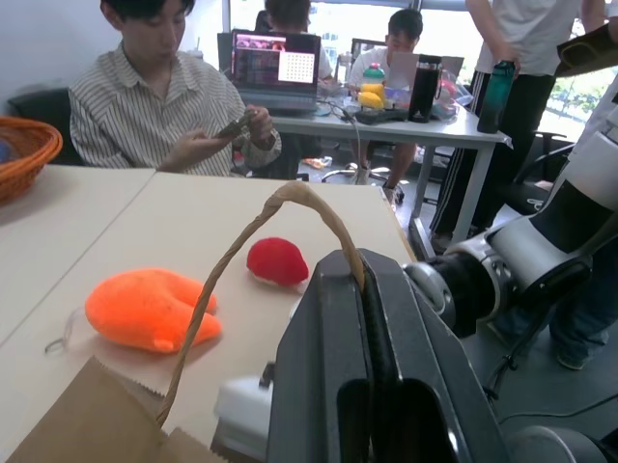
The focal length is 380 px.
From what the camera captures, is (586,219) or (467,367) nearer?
(467,367)

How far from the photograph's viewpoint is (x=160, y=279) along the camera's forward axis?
1.187ft

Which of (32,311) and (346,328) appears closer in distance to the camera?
(346,328)

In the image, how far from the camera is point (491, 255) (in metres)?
0.315

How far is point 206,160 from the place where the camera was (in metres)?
0.951

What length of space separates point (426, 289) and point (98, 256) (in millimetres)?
401

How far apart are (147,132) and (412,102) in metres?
0.847

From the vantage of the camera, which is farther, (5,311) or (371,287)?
(5,311)

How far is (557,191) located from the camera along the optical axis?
0.304 metres

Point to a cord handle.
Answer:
(224,258)

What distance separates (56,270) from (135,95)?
58.7 cm

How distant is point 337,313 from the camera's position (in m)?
0.067

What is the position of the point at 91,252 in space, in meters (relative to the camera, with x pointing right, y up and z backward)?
(-0.278, -0.025, -0.480)

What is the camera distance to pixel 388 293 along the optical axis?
2.80 inches

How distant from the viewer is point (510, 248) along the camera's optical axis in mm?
314

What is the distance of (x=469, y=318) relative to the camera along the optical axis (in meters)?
0.299

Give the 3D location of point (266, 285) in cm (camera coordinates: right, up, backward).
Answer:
(-5.0, -6.3, -44.3)

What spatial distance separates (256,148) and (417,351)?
3.207 feet
